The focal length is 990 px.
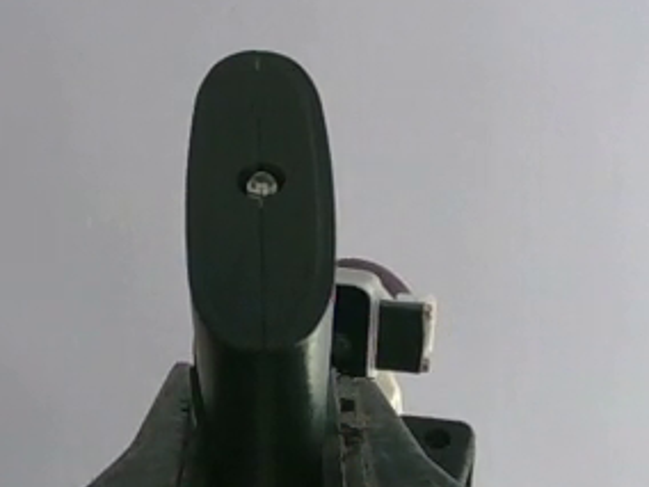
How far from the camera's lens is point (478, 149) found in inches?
37.00

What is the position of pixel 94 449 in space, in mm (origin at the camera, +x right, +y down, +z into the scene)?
(-202, 180, 856)

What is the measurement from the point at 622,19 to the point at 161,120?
1.507 feet

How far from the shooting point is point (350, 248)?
35.90 inches

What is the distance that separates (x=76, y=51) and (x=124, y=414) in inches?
13.14

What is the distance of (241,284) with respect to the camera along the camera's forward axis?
0.301ft

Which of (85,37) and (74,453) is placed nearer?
(74,453)

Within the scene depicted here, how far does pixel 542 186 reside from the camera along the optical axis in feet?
3.09

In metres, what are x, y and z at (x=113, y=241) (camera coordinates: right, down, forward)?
(-0.190, -0.002, 0.883)

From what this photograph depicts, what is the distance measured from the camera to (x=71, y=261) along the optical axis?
2.872 ft

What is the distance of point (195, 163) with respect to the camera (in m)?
0.10

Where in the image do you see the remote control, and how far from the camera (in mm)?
(259, 241), 93 mm

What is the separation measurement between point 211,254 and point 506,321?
0.85 meters

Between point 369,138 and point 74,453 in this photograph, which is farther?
point 369,138

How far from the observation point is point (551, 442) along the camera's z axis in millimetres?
908

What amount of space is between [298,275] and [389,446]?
24 mm

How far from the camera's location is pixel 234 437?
0.330 feet
